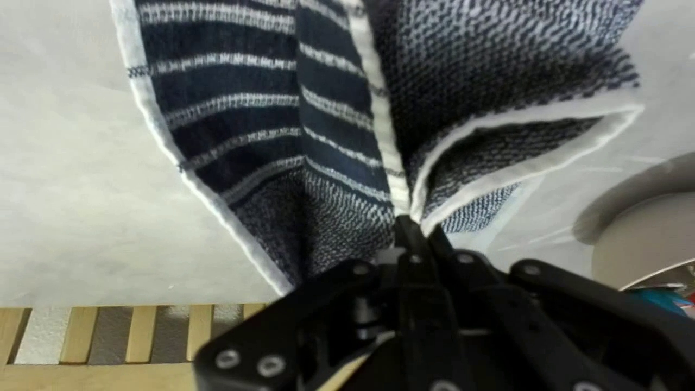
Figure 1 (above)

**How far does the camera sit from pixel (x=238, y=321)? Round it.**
49 cm

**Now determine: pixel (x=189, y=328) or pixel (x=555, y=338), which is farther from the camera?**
Pixel (x=189, y=328)

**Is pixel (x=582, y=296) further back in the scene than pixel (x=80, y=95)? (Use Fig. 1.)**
Nope

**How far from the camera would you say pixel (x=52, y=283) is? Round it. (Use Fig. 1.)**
37 cm

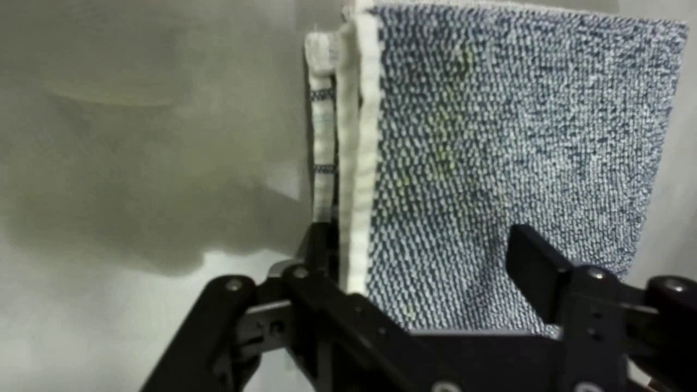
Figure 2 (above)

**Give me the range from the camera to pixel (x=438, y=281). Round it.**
16 cm

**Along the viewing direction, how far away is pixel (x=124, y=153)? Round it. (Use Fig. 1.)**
25 cm

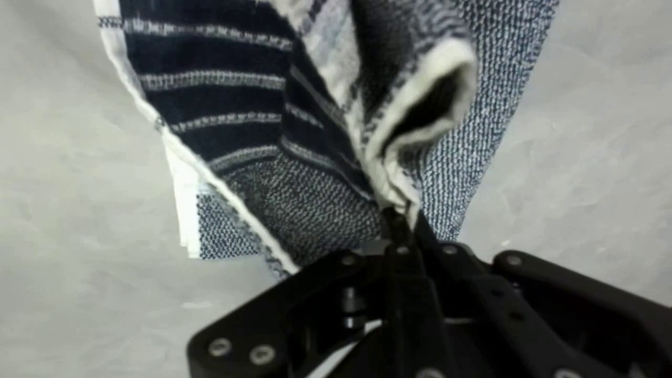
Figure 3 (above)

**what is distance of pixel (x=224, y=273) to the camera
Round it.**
30 cm

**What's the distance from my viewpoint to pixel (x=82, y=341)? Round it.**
32 cm

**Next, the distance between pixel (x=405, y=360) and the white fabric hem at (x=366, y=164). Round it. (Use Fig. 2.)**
6 cm

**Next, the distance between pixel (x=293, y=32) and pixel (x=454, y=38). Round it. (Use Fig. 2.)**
5 cm

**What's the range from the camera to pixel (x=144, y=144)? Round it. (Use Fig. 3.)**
22 cm

